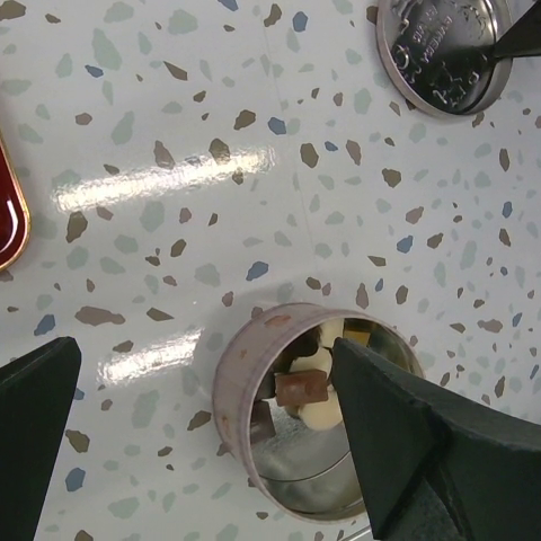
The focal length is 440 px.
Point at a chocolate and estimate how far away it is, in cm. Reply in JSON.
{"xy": [302, 388], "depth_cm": 29.6}
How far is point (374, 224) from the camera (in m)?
0.354
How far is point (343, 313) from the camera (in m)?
0.277
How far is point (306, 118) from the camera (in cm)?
33.0
